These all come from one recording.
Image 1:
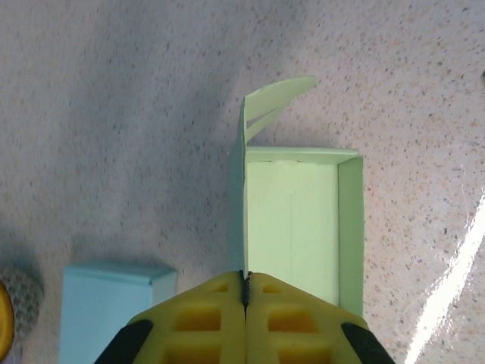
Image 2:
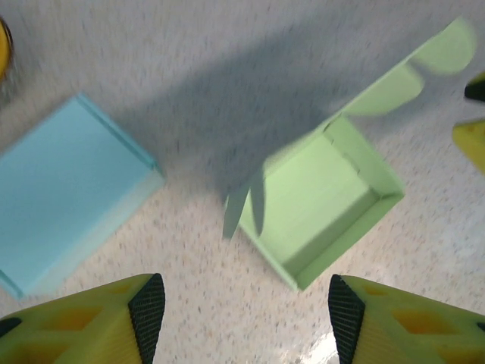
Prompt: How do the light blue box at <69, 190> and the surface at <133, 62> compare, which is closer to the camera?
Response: light blue box at <69, 190>

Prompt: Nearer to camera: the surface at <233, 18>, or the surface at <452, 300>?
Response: surface at <452, 300>

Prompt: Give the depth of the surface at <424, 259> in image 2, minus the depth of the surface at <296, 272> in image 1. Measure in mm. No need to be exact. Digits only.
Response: 50

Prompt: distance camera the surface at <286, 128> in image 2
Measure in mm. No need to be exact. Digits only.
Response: 337

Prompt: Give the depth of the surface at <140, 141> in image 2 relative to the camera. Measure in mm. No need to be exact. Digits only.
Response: 313

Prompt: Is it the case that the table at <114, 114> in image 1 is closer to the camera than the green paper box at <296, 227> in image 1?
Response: nope

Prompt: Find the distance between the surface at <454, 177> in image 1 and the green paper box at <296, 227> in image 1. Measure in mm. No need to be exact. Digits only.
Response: 145

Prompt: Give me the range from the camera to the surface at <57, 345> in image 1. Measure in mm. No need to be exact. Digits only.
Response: 344

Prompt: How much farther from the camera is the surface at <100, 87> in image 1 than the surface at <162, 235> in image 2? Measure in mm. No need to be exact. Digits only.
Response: 48

